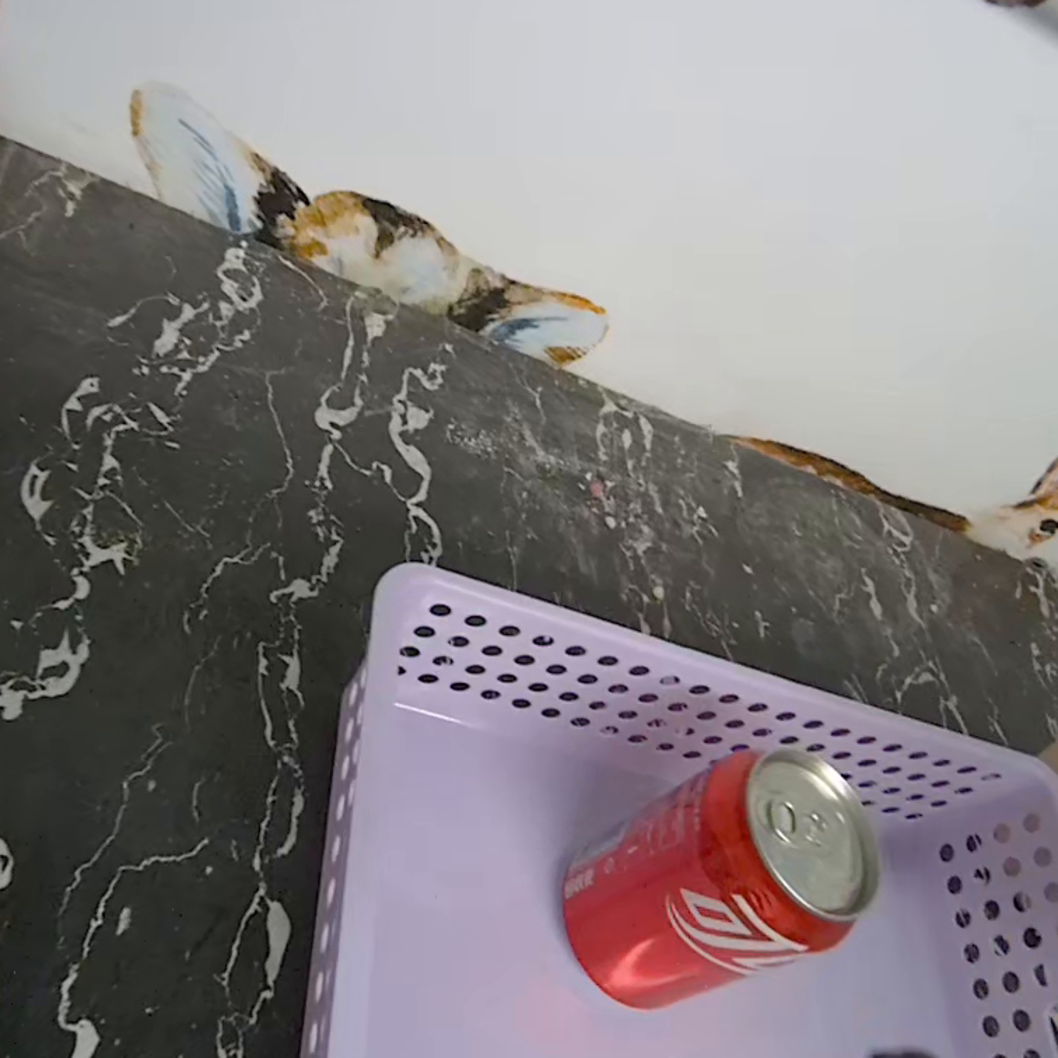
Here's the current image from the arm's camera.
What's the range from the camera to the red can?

30.7 cm.

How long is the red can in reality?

12.1 cm.

